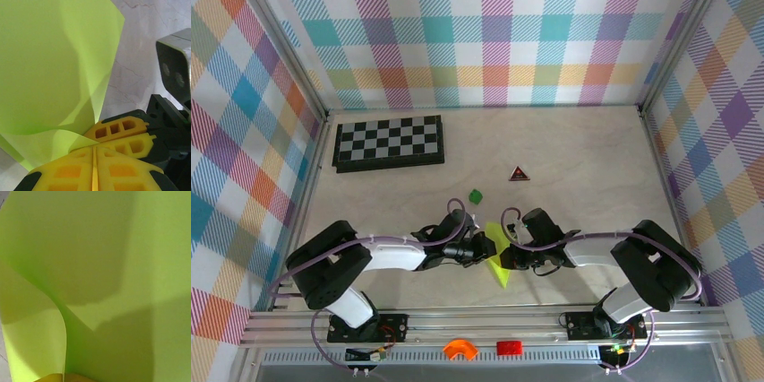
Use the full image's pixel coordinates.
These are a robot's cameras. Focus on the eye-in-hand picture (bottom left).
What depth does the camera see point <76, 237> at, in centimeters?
8cm

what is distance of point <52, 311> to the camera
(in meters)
0.09m

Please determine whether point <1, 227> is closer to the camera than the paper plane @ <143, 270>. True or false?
False

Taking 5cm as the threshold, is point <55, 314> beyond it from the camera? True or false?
True

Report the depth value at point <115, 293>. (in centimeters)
7cm

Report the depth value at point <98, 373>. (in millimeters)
81mm

